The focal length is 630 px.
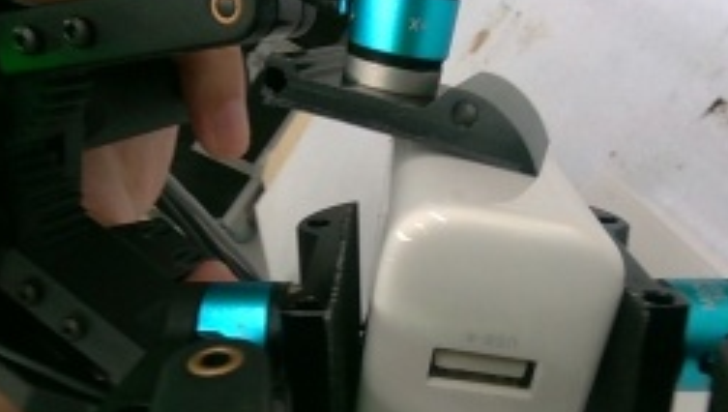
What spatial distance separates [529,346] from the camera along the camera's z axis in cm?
7.5

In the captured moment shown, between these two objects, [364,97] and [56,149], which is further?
[56,149]

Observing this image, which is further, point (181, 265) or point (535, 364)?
point (181, 265)

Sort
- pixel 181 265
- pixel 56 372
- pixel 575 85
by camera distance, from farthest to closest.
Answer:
pixel 575 85 → pixel 181 265 → pixel 56 372

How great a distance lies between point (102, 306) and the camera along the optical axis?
119mm

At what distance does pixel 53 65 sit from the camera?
4.19 inches

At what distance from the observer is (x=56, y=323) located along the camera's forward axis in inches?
4.71

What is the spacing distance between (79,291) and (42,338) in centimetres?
1.7

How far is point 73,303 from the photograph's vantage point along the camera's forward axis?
118 mm

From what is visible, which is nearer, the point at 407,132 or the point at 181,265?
the point at 407,132

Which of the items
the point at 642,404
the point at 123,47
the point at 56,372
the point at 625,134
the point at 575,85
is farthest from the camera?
the point at 575,85

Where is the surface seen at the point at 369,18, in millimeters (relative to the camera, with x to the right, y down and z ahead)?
(1, -26, 87)

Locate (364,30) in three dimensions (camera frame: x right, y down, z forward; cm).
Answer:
(0.0, -2.4, 8.8)

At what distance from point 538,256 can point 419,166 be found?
2.9 centimetres

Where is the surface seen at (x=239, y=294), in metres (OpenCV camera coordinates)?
(-0.016, 0.011, 0.081)

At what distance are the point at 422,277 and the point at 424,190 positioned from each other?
12 mm

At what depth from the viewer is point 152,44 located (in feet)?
0.323

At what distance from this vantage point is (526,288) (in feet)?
0.236

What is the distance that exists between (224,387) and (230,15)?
0.054m

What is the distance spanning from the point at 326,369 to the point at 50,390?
7.2 centimetres

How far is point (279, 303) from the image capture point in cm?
7.9

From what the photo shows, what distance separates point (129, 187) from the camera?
18.0 centimetres
